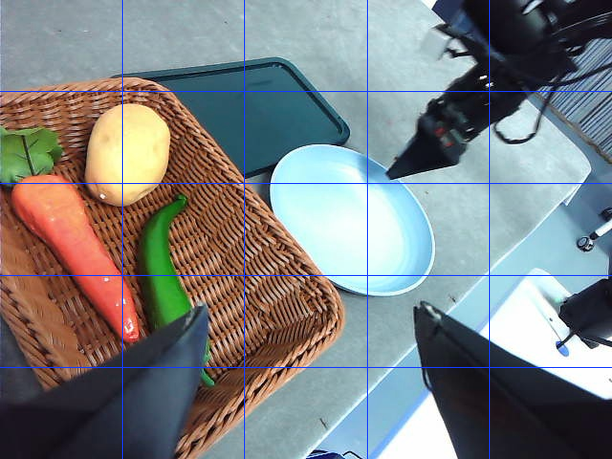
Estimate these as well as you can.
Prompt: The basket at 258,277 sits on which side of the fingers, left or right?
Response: left

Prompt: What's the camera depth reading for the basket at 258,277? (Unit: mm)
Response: 363 millimetres

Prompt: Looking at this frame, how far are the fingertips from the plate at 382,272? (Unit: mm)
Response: 343 millimetres

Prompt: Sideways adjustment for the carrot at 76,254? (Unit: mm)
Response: 159 millimetres to the left

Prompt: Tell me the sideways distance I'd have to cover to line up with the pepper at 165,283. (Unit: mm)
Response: 105 millimetres to the left

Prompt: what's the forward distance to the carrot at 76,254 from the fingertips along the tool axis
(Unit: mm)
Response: 154 millimetres

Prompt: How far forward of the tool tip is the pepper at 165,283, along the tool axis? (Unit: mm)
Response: 162 millimetres

